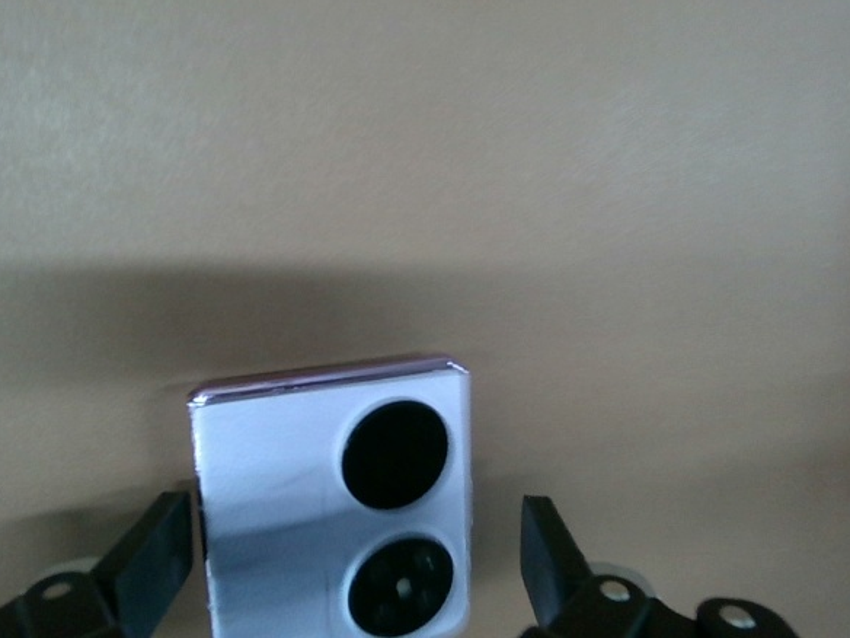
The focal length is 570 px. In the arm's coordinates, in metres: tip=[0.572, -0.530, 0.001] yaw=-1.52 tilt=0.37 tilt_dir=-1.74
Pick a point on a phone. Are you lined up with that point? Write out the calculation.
Phone: at (335, 485)
Spot straight below the gripper: (357, 508)
Offset right in the picture ≈ -0.010 m
Offset up in the picture ≈ 0.017 m
Picture right, in the arm's axes = (cos(yaw), sin(yaw)) = (cos(-1.52), sin(-1.52)) = (0.051, -0.999)
Picture up, in the arm's axes = (-sin(yaw), cos(yaw)) = (0.999, 0.051)
Move = offset right × picture right + offset up × picture up = -0.010 × (0.051, -0.999) + 0.017 × (0.999, 0.051) = (0.016, 0.011) m
Target = tip + move = (0.572, -0.530) + (0.016, 0.011) = (0.588, -0.519) m
Length of the move = √(0.016² + 0.011²) = 0.019 m
Lined up (within 0.02 m)? 0.019 < 0.02, so yes
